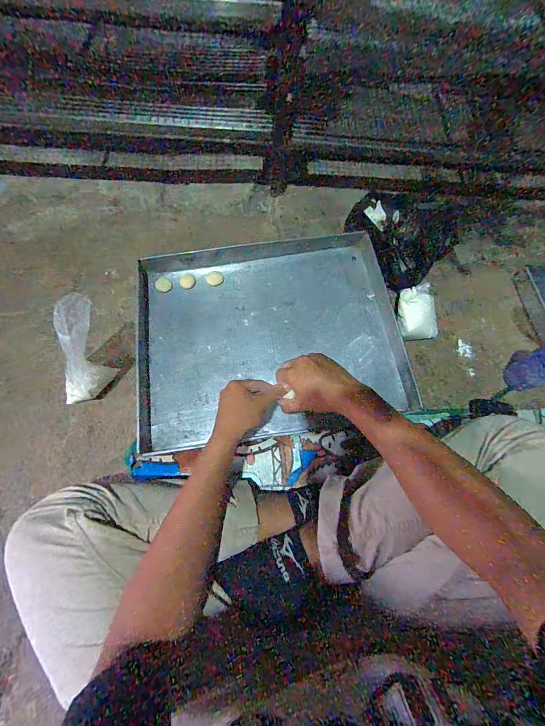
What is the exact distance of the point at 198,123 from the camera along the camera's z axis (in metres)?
0.789

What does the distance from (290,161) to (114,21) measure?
440 millimetres

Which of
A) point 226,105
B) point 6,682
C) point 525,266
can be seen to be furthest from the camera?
point 226,105

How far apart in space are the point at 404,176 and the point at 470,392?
18.70 inches

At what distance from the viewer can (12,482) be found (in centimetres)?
56.4

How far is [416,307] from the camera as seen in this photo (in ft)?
2.126

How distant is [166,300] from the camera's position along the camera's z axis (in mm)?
686

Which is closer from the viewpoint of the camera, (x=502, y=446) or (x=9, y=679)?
(x=502, y=446)

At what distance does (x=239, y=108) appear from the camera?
76.0 cm

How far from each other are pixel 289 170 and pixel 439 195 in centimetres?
37.5

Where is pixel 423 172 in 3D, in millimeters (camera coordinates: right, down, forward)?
(305, -386, 641)

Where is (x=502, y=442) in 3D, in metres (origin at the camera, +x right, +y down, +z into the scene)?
(0.293, 0.101, 0.403)

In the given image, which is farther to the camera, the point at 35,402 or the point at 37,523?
the point at 35,402

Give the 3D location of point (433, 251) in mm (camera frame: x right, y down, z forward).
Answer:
(340, -235, 670)

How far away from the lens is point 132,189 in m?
0.804

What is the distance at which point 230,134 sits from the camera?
798mm

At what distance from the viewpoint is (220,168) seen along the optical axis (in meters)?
0.852

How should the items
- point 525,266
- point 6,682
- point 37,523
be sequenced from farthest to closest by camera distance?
point 525,266, point 6,682, point 37,523

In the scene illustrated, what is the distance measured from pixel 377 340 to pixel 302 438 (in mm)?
256

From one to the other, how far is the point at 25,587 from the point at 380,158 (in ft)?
3.108

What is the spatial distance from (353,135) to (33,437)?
2.972 feet

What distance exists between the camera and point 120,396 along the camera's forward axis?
62.0cm

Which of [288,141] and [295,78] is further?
[288,141]
